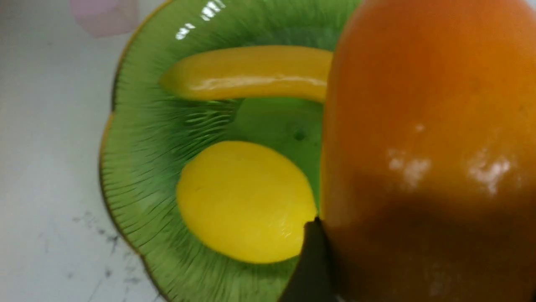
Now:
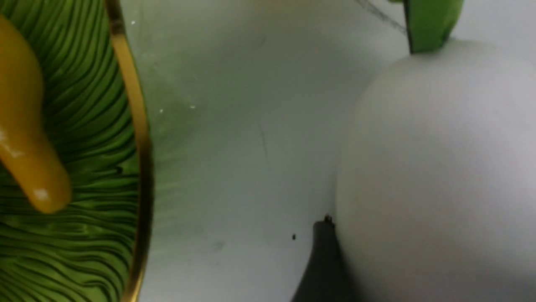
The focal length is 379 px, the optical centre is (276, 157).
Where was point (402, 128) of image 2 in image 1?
out of view
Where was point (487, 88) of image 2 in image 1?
out of view
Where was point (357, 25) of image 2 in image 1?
out of view
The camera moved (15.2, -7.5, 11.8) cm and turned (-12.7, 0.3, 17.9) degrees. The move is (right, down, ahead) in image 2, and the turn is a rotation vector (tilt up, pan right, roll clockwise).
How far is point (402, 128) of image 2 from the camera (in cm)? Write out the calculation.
In image 1: out of view, so can't triangulate
Depth by eye ~ 9.2 cm
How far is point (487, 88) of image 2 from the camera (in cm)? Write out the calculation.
In image 1: out of view, so can't triangulate
Depth by eye ~ 8.7 cm
